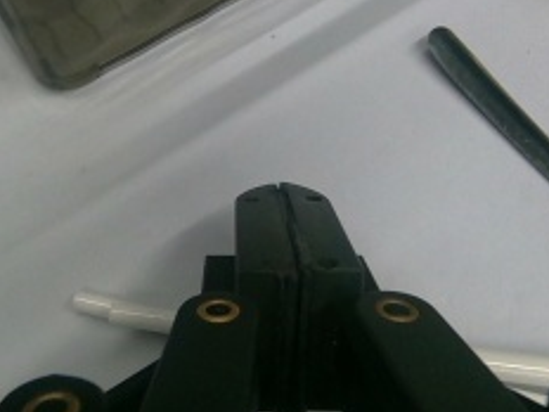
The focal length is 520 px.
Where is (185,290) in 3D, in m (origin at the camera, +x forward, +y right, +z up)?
(0.113, -0.020, -0.019)

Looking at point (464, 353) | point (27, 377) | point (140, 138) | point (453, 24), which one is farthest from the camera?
point (453, 24)

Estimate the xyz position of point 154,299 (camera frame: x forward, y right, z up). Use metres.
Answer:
(0.112, -0.027, -0.021)

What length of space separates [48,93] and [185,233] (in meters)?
0.055

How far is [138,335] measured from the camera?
109 mm

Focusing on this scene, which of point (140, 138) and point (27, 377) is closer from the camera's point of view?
point (27, 377)

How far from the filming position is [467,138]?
134 millimetres

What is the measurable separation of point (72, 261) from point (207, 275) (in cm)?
4.7

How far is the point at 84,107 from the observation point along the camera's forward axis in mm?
131

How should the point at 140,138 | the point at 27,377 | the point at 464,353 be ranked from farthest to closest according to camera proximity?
the point at 140,138 → the point at 27,377 → the point at 464,353

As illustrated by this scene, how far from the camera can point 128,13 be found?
0.123 metres

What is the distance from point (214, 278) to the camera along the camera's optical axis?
84 millimetres

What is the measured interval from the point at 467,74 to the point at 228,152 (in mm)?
68

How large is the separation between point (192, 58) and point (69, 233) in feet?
0.191

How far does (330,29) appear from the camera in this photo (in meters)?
0.146

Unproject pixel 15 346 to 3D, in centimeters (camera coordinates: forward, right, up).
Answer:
(10.6, -5.6, -3.0)

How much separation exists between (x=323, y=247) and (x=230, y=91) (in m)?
0.068

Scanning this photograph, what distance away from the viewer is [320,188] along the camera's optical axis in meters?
0.126

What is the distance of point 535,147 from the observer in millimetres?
134

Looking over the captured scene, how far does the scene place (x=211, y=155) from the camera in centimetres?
12.8

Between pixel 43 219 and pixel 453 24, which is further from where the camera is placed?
pixel 453 24

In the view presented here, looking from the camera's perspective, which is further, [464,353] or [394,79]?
[394,79]

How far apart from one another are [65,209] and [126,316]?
31mm
